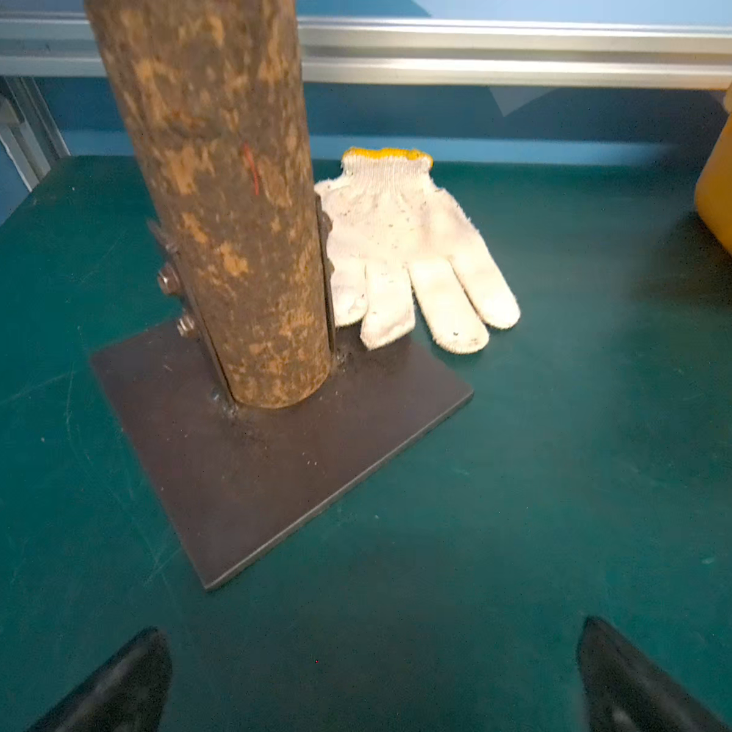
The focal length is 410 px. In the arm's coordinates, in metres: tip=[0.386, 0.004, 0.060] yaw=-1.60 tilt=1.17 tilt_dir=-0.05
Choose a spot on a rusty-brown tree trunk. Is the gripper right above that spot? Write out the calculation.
Rusty-brown tree trunk: pixel (200, 59)
Spot straight below the gripper: (364, 668)
Error right in the image ≈ -0.041 m
Error up in the image ≈ 0.093 m
Image right, in the arm's axes = (cos(yaw), sin(yaw)) = (cos(-1.60), sin(-1.60)) = (-0.029, -1.000)
Image up, in the arm's axes = (-sin(yaw), cos(yaw)) = (1.000, -0.029)
Move = error right * image right + error up * image up = -0.041 * (-0.029, -1.000) + 0.093 * (1.000, -0.029) = (0.094, 0.038) m
New position = tip + move = (0.386, 0.004) + (0.094, 0.038) = (0.480, 0.042) m
Distance to move = sqrt(0.094^2 + 0.038^2) = 0.101 m
Lined up (within 0.02 m)? 0.101 >= 0.02, so no
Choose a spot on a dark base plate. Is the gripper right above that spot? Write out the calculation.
Dark base plate: pixel (244, 468)
Spot straight below the gripper: (364, 668)
Error right in the image ≈ -0.050 m
Error up in the image ≈ 0.067 m
Image right, in the arm's axes = (cos(yaw), sin(yaw)) = (cos(-1.60), sin(-1.60)) = (-0.029, -1.000)
Image up, in the arm's axes = (-sin(yaw), cos(yaw)) = (1.000, -0.029)
Move = error right * image right + error up * image up = -0.050 * (-0.029, -1.000) + 0.067 * (1.000, -0.029) = (0.068, 0.048) m
New position = tip + move = (0.386, 0.004) + (0.068, 0.048) = (0.454, 0.052) m
Distance to move = sqrt(0.068^2 + 0.048^2) = 0.083 m
Lined up (within 0.02 m)? 0.083 >= 0.02, so no
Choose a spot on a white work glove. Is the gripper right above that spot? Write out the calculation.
White work glove: pixel (403, 237)
Spot straight below the gripper: (364, 668)
Error right in the image ≈ 0.025 m
Error up in the image ≈ 0.223 m
Image right, in the arm's axes = (cos(yaw), sin(yaw)) = (cos(-1.60), sin(-1.60)) = (-0.029, -1.000)
Image up, in the arm's axes = (-sin(yaw), cos(yaw)) = (1.000, -0.029)
Move = error right * image right + error up * image up = 0.025 * (-0.029, -1.000) + 0.223 * (1.000, -0.029) = (0.222, -0.031) m
New position = tip + move = (0.386, 0.004) + (0.222, -0.031) = (0.608, -0.027) m
Distance to move = sqrt(0.222^2 + (-0.031)^2) = 0.224 m
Lined up (within 0.02 m)? 0.224 >= 0.02, so no
